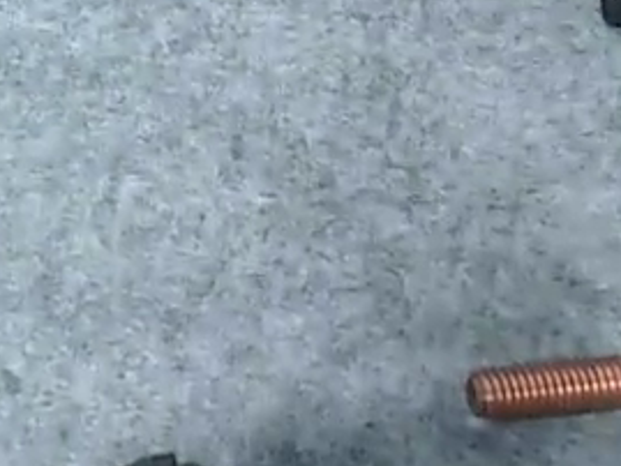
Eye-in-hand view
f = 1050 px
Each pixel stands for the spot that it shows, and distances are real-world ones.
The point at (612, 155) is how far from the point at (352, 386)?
About 5.9 centimetres.

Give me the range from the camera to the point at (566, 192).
About 17.0 centimetres.

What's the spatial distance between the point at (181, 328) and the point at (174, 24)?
About 4.8 centimetres.

